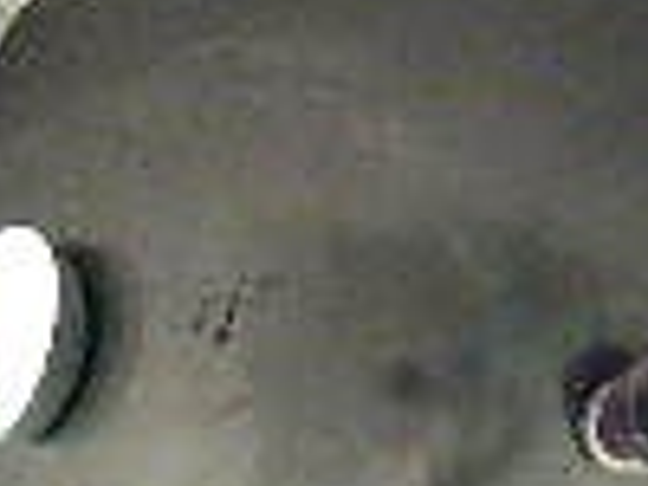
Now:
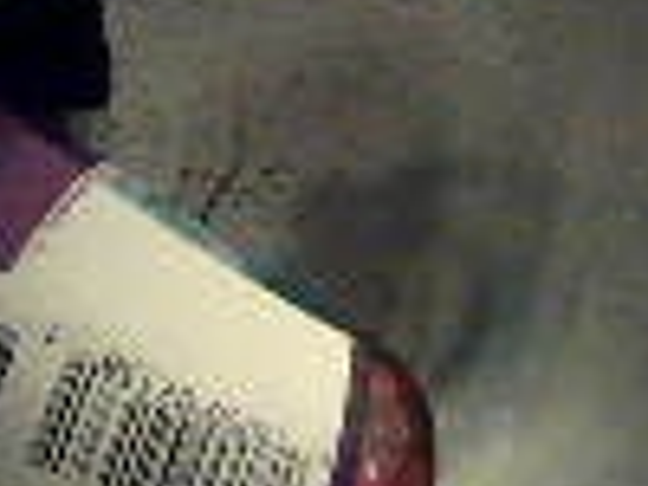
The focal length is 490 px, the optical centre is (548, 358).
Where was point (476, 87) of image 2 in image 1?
[403, 179]
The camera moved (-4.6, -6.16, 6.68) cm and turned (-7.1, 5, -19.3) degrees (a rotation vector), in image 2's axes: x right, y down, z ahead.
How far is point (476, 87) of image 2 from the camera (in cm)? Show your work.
Same point in image 1: (403, 179)
Lens distortion: too large to triangulate
Depth ≈ 31.9 cm
